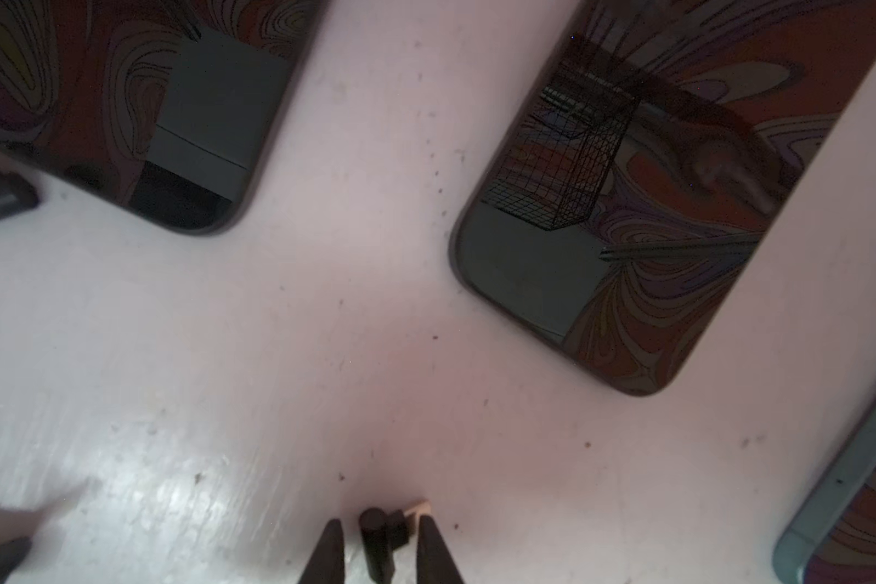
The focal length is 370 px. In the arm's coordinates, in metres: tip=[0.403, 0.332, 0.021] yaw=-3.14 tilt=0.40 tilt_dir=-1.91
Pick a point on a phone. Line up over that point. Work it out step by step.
Phone: pixel (681, 111)
Spot straight below the gripper: (384, 531)
Gap right in the image: about 0.073 m
Gap up in the image: about 0.103 m
Image right, in the arm's axes = (cos(yaw), sin(yaw)) = (cos(-3.14), sin(-3.14)) = (-1.000, -0.002)
Image up, in the arm's axes = (-sin(yaw), cos(yaw)) = (0.002, -1.000)
Move = gap right * image right + gap up * image up = 0.073 * (-1.000, -0.002) + 0.103 * (0.002, -1.000) = (-0.073, -0.103) m
Target = tip + move = (0.403, 0.332) + (-0.073, -0.103) = (0.330, 0.229) m
Distance to move = sqrt((-0.073)^2 + (-0.103)^2) = 0.126 m
Already lined up (within 0.02 m)? 0.126 >= 0.02, so no
